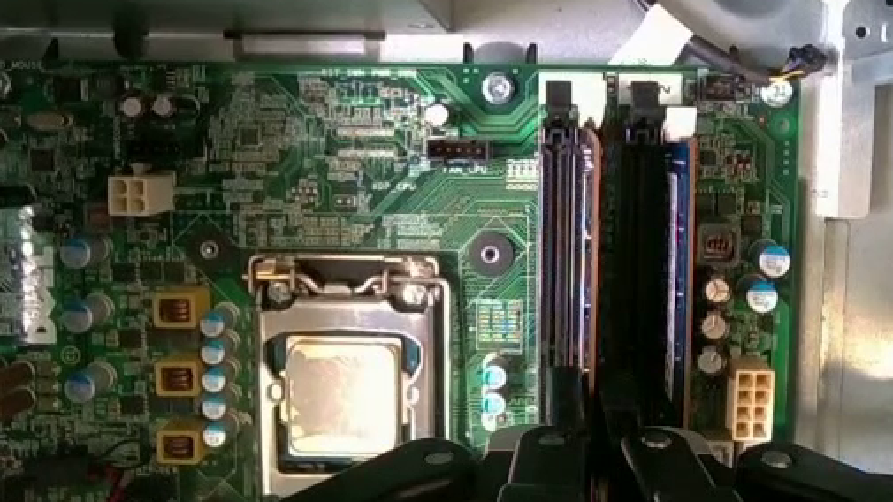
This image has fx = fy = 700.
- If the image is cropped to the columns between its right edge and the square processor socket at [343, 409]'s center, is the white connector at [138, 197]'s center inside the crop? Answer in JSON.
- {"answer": "no"}
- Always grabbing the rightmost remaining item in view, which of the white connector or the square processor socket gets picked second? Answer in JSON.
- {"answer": "the white connector"}
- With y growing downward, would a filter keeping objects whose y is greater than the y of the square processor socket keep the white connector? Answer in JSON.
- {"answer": "no"}
